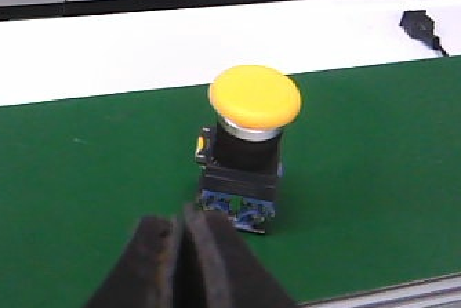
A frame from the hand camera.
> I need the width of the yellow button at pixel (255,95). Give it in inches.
1.6
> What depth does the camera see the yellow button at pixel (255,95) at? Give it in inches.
11.3
